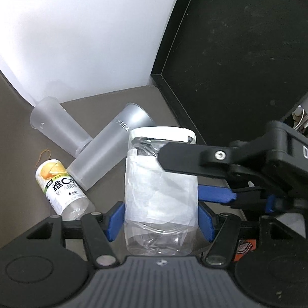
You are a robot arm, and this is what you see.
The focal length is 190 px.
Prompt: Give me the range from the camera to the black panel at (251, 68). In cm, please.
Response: 26.9 cm

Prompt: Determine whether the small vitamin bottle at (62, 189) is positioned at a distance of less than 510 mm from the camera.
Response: yes

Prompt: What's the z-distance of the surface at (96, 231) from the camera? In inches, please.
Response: 3.1 in

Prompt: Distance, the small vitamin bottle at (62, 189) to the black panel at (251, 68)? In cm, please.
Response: 37.7 cm

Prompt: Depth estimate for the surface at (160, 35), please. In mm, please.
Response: 410 mm

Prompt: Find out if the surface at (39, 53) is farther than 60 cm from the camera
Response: no

